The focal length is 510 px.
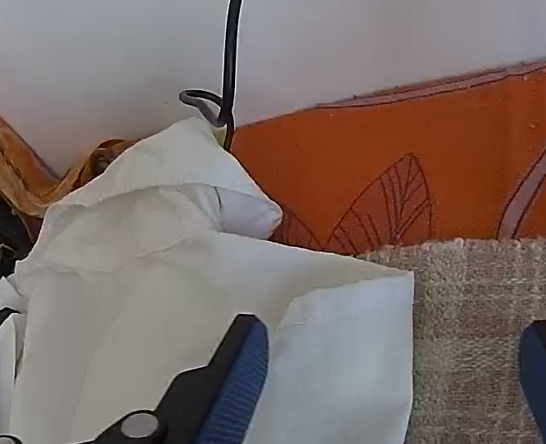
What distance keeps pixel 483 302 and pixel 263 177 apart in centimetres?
11.4

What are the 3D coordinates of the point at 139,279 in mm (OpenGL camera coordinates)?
(-52, -22, -190)

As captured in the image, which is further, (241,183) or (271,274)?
(241,183)

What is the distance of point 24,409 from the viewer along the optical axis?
0.575 ft

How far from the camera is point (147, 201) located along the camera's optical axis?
192 mm

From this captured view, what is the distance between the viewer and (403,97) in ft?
0.641

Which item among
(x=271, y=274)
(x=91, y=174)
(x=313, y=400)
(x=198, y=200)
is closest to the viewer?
(x=313, y=400)

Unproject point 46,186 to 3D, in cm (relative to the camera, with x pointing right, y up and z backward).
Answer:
(-15.8, 2.2, -32.5)

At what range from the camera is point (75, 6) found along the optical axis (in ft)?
0.666

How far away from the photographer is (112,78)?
0.240m

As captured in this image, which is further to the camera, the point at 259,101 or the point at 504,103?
the point at 259,101

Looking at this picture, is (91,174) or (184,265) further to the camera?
(91,174)

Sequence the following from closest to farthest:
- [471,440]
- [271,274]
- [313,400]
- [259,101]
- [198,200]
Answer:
[471,440], [313,400], [271,274], [198,200], [259,101]

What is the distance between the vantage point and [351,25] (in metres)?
0.177

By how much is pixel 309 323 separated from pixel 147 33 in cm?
14.4

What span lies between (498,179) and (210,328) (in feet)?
0.344

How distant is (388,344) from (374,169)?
0.076 metres

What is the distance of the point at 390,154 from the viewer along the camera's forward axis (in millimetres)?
185

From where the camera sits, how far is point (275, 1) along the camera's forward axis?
0.578 ft

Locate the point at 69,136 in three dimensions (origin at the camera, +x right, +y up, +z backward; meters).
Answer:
(-0.130, 0.051, -0.296)

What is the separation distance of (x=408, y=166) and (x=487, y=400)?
0.091 metres

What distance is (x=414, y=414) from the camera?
0.125 metres

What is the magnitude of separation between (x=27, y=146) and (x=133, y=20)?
0.160 m
